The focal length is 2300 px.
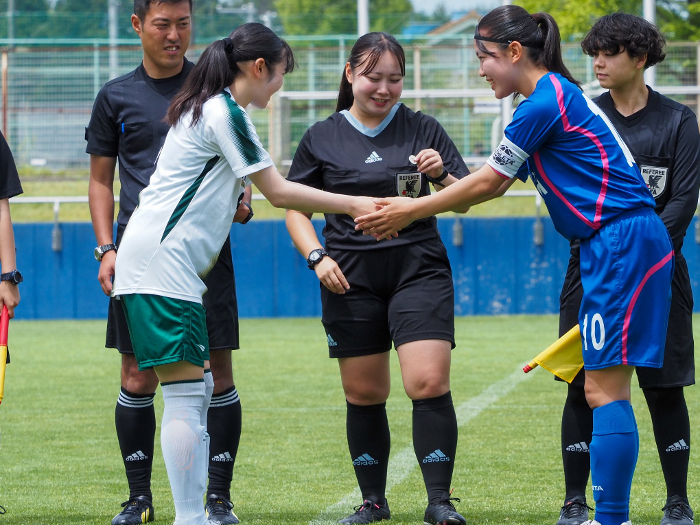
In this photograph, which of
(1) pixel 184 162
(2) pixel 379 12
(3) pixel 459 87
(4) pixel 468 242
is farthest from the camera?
(2) pixel 379 12

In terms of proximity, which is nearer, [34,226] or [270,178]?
[270,178]

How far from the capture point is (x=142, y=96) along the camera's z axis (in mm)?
9666

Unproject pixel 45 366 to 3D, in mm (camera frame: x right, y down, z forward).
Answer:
(-2912, 998, 22042)

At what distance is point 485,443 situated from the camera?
13.2m

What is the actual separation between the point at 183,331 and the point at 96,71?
38.2m

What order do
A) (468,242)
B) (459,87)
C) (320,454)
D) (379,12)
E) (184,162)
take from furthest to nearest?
(379,12), (459,87), (468,242), (320,454), (184,162)

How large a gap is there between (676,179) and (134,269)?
7.58 feet

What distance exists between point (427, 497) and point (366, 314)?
1.22 m

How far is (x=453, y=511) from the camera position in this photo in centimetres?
892

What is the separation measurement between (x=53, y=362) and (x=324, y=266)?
14.3 metres

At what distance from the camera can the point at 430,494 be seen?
29.9 ft

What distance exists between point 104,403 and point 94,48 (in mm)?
28665

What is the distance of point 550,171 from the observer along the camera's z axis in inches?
318

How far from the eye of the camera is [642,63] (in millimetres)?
9192

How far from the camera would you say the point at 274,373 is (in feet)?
67.5

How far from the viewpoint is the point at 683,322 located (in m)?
9.04

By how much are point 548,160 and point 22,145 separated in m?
37.2

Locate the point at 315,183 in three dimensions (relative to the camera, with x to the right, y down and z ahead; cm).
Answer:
(-14, -33, 956)

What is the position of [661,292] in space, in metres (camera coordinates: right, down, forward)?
(1.07, 0.10, 7.87)

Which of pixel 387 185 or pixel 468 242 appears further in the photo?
pixel 468 242

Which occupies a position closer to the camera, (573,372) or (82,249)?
(573,372)

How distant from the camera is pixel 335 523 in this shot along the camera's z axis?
363 inches
